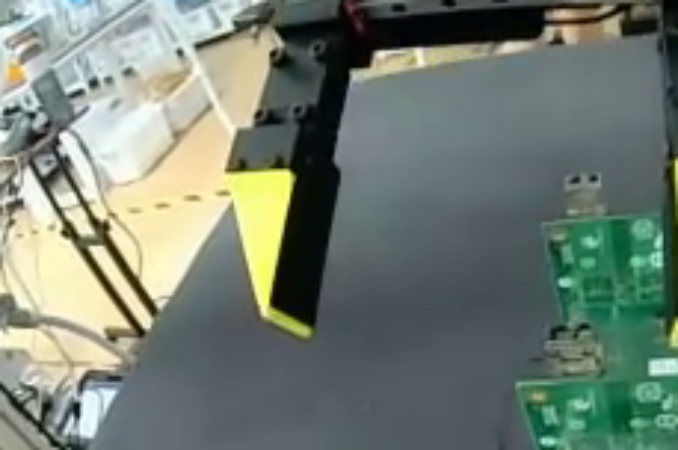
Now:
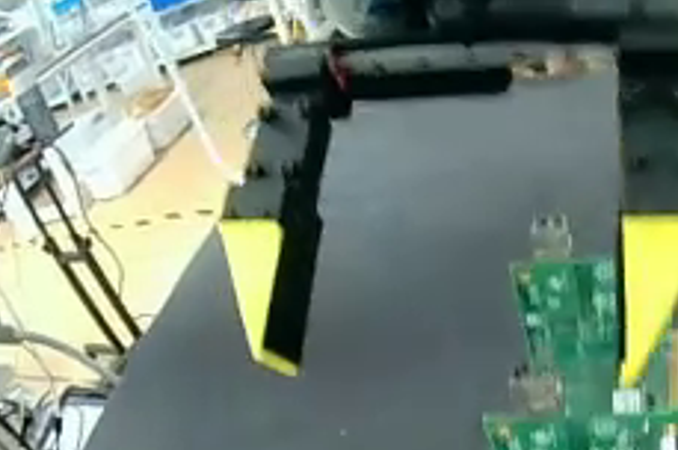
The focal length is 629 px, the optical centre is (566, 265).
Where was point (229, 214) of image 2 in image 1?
[238, 167]
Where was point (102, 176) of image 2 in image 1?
[120, 160]
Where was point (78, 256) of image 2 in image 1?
[96, 239]
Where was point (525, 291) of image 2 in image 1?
[558, 251]
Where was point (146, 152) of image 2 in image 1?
[164, 135]
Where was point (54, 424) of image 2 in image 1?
[73, 409]
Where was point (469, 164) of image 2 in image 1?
[494, 133]
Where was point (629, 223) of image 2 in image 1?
out of view
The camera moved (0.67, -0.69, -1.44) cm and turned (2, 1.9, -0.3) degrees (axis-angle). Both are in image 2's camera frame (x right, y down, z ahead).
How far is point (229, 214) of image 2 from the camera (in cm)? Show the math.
Same point in image 1: (238, 167)
Lens distortion: too large to triangulate
Depth ~ 15.8 cm
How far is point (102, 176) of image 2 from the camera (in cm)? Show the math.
Same point in image 1: (120, 160)
Lens distortion: too large to triangulate
Depth ~ 235.4 cm
